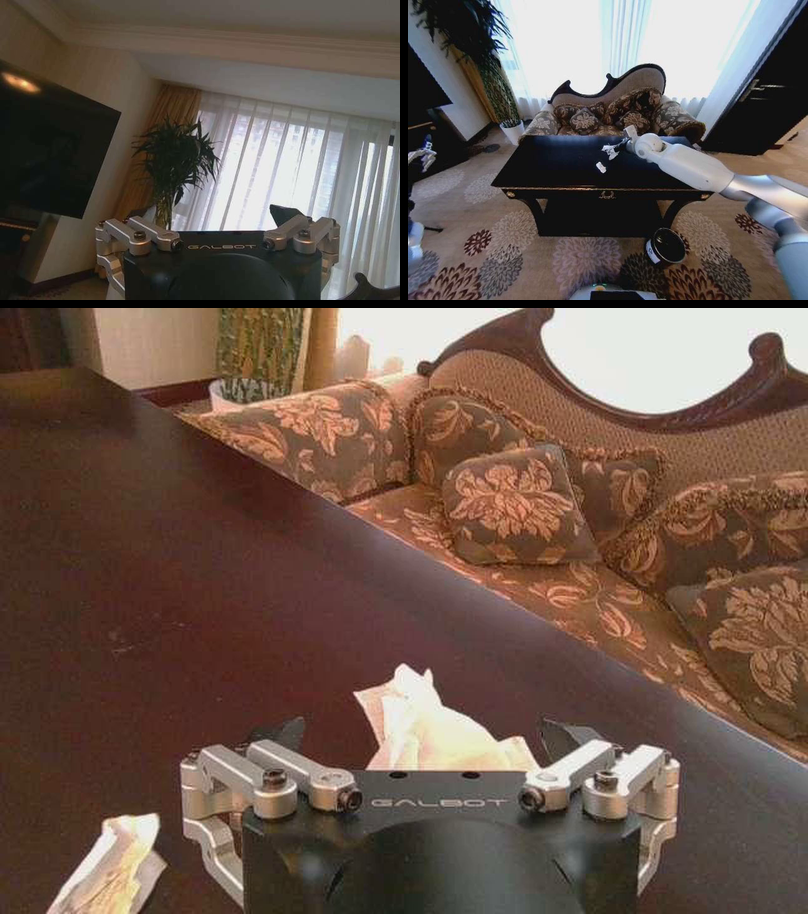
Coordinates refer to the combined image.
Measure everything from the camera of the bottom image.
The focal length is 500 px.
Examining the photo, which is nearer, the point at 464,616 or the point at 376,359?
the point at 464,616

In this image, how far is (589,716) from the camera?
33.1cm

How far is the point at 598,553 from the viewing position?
117.2 cm

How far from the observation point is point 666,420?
133.2 cm

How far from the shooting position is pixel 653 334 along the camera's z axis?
51.20 inches

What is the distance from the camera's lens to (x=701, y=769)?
0.316 metres

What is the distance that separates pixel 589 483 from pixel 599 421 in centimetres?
23.3

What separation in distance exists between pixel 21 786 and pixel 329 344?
254.0 centimetres

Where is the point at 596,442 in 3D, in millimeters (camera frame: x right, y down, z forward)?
(534, -461, 1319)

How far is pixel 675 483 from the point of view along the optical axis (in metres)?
1.222

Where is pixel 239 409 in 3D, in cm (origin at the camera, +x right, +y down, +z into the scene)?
(-36.2, -46.7, 112.3)

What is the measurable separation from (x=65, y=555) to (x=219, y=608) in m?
0.117

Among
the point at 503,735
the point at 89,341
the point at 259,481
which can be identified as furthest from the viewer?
the point at 89,341

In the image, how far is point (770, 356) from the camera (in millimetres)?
1170

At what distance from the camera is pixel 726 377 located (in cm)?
123.5

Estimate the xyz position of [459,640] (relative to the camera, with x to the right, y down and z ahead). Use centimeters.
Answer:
(4.6, 2.0, 36.2)

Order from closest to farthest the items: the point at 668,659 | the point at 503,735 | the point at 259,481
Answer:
the point at 503,735 → the point at 259,481 → the point at 668,659

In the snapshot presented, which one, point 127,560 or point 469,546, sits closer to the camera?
point 127,560

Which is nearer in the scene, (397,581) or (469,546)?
(397,581)

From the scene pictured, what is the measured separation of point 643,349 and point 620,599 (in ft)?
2.354

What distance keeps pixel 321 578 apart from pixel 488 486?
939mm

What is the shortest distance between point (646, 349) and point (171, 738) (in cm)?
153.3

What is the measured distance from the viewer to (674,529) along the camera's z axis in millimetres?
1160
